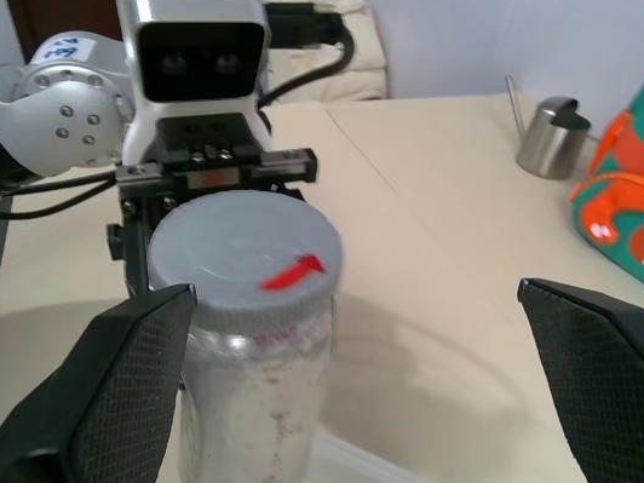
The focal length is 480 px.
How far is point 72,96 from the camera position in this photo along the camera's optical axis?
22.2 cm

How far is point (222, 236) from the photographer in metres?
0.125

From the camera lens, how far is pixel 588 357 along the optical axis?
3.05 inches

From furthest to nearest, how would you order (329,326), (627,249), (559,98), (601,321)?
(559,98), (627,249), (329,326), (601,321)

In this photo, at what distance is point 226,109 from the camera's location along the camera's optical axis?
0.609ft

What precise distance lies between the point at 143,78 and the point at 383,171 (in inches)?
17.55

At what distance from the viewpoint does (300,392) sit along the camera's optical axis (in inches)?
5.29

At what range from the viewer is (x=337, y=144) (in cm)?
62.4

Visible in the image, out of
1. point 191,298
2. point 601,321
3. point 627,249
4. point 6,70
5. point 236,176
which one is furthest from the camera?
point 627,249

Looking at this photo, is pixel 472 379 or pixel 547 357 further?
pixel 472 379

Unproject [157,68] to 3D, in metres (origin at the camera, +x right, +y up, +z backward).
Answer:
(-0.053, 0.056, -0.156)

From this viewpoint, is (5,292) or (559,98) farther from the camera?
(559,98)

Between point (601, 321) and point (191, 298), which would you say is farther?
point (191, 298)

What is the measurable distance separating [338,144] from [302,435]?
51.1 centimetres

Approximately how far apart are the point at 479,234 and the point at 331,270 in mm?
417

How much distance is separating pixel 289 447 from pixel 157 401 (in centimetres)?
8.0

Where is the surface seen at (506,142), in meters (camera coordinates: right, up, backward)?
(0.270, 0.145, -0.696)

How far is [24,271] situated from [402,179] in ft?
1.307

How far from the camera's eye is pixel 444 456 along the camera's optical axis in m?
0.298

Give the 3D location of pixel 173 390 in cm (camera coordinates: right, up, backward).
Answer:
(-2.7, -2.8, -8.8)

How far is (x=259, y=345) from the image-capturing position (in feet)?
0.378

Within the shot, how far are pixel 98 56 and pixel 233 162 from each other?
0.111m

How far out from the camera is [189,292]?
96 millimetres
